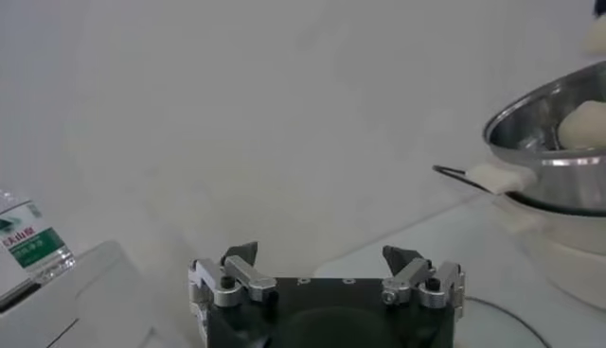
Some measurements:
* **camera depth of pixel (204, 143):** 0.68 m.
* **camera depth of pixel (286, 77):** 0.64 m.
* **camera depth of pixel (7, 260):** 0.52 m.
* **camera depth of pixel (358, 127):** 0.67 m.
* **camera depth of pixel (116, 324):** 0.55 m.
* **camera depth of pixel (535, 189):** 0.36 m.
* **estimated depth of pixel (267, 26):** 0.62 m.
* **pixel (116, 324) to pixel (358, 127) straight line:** 0.59 m.
